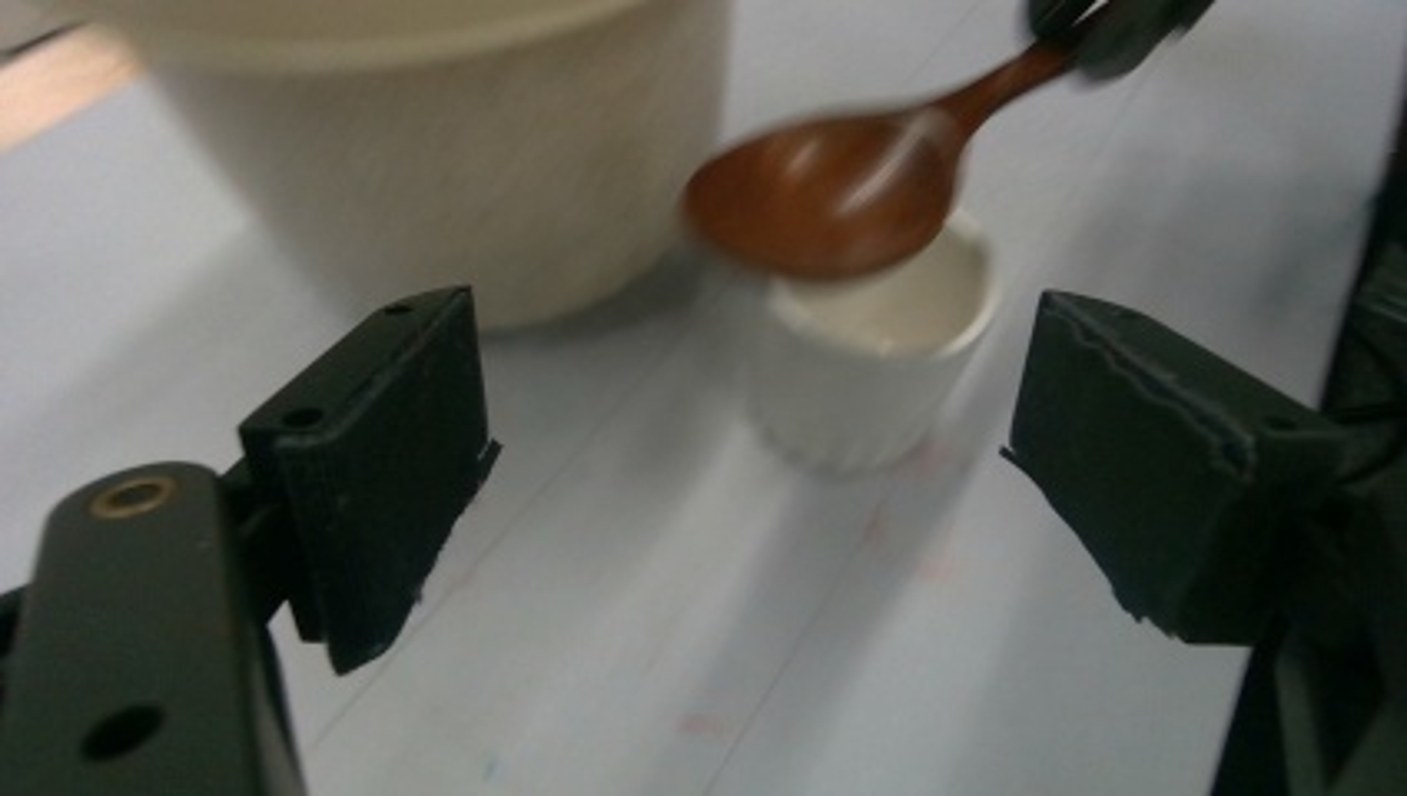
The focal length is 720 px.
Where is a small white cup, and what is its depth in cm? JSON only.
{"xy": [861, 353], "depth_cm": 17.8}
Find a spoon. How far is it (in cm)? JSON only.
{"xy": [817, 203], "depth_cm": 15.3}
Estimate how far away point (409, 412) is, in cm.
8.3
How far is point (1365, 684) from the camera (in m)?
0.060
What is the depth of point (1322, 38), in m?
0.383
